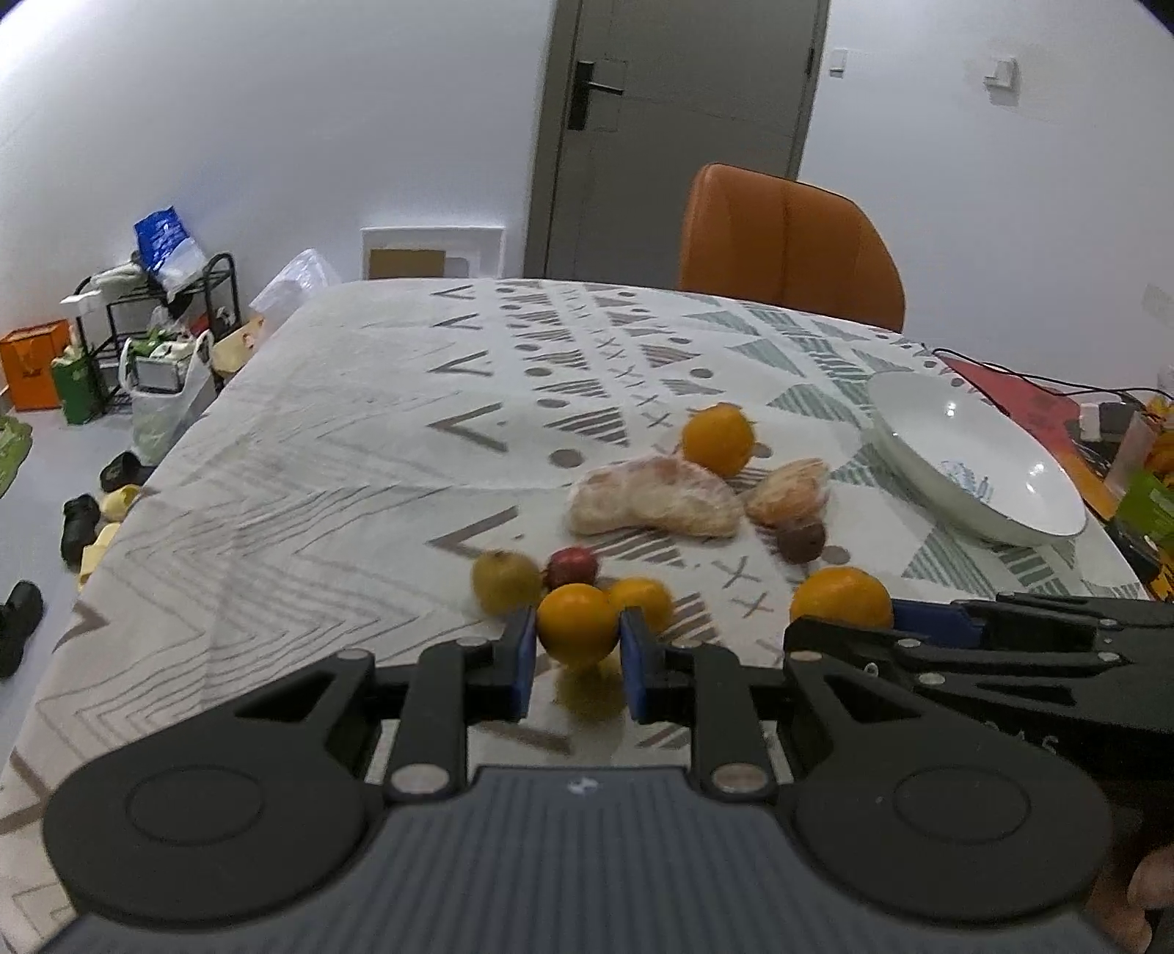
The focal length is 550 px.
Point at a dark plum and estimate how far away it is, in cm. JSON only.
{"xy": [802, 541], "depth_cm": 25.2}
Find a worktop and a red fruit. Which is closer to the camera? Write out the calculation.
Worktop: at (309, 470), depth ~ 26.2 cm
Red fruit: at (571, 566), depth ~ 21.4 cm
Comparison: 21.4 < 26.2
Closer to the camera: red fruit
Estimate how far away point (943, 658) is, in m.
0.118
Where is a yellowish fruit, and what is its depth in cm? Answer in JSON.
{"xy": [579, 627], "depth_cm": 14.7}
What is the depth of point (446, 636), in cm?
19.7
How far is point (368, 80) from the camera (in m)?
1.221
